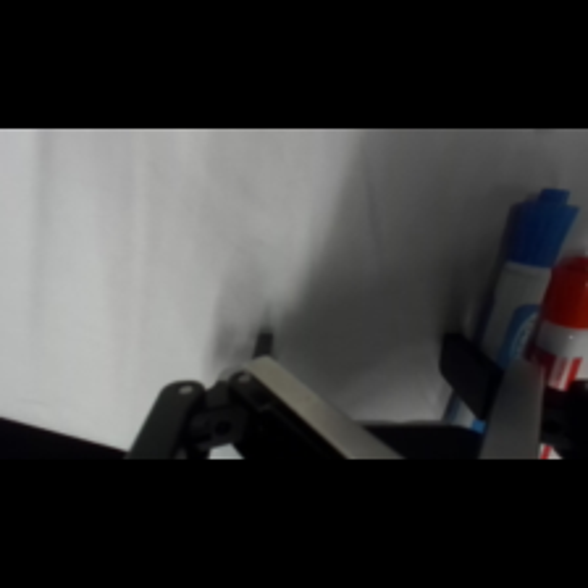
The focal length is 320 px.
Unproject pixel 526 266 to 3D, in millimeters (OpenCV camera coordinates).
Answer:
(93, -13, 128)

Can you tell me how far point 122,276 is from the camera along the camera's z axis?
5.93 inches

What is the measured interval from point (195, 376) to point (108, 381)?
0.159 feet

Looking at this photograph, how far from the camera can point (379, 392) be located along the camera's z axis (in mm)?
161

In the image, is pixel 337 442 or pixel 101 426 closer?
pixel 337 442

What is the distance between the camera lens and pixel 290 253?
0.141 metres

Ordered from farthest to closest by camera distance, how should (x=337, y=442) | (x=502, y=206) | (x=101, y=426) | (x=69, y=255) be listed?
(x=101, y=426) > (x=69, y=255) > (x=502, y=206) > (x=337, y=442)

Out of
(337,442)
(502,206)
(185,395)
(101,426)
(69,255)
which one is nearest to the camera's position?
(337,442)

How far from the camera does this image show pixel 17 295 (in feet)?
0.518

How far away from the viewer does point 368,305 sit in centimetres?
14.7

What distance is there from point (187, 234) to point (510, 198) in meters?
0.136

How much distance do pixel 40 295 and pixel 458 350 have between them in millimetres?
196

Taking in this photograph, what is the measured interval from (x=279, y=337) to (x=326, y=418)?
74 millimetres

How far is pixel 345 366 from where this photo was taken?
15.8 centimetres

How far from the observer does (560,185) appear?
0.409 ft

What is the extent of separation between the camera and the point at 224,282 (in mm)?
148

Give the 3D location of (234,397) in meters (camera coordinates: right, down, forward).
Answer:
(-0.020, 0.033, 0.103)

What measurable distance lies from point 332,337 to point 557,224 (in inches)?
3.94

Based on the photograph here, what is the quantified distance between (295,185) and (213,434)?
9.9cm

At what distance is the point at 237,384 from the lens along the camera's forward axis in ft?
0.339

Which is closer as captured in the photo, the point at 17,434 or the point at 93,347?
the point at 93,347

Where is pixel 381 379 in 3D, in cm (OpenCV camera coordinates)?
(4.3, 4.1, 15.8)

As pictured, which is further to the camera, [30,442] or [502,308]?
[30,442]
